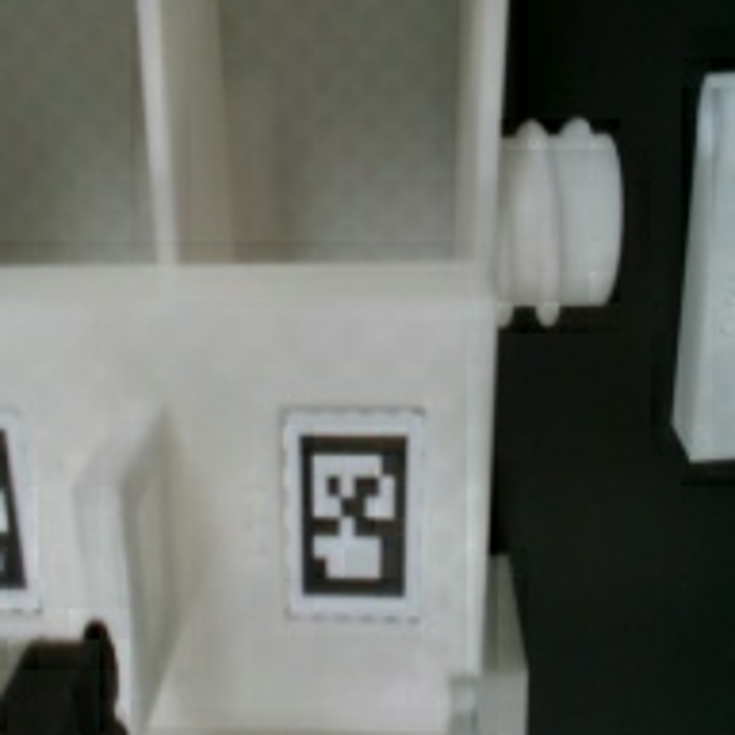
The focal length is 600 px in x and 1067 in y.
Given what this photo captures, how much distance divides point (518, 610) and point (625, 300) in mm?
60

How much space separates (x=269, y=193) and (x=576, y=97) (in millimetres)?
78

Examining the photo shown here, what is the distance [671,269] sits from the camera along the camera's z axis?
0.16 metres

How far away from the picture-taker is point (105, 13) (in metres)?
0.15

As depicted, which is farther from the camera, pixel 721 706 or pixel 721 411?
pixel 721 706

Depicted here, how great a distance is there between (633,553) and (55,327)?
0.15m

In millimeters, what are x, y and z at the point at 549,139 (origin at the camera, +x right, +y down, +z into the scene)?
(37, -26, 122)

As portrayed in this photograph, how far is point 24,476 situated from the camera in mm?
117

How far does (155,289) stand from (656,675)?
0.524 feet

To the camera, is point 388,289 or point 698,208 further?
point 698,208

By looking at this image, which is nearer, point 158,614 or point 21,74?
point 158,614

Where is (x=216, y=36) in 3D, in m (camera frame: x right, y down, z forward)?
(-0.036, -0.045, 0.146)

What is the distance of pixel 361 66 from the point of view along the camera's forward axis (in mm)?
149

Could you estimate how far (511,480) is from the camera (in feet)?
0.57

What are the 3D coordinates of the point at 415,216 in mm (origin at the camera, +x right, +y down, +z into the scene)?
(12, -22, 156)

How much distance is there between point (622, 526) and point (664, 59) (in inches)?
2.91

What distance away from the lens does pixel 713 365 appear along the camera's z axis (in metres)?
0.15

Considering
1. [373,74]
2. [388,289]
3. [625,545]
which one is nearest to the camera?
[388,289]

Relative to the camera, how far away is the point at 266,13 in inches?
5.78

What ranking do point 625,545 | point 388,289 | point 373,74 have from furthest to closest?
point 625,545, point 373,74, point 388,289

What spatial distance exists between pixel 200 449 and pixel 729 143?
12.3 cm

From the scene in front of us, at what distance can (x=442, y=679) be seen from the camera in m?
0.12

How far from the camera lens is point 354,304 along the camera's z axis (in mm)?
105
